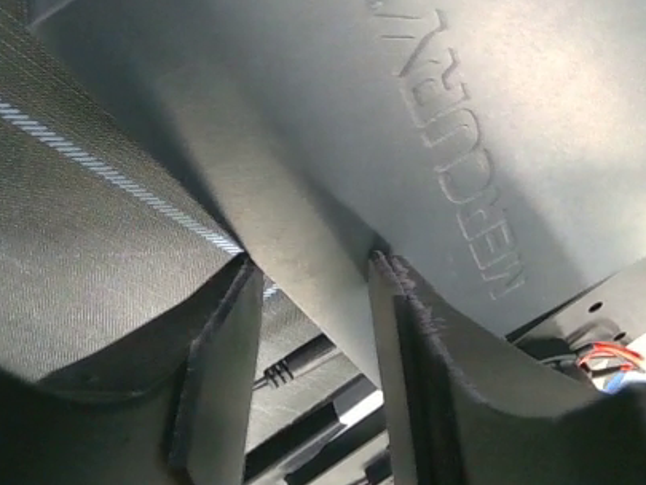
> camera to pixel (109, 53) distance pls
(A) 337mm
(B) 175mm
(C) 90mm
(C) 90mm
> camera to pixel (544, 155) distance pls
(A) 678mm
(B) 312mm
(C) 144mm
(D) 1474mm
(C) 144mm
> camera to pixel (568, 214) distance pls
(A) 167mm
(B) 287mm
(A) 167mm
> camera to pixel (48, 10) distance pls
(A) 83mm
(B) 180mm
(A) 83mm
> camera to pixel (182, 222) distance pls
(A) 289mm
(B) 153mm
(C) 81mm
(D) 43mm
(B) 153mm
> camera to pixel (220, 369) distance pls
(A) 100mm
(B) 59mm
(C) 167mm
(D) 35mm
(A) 100mm
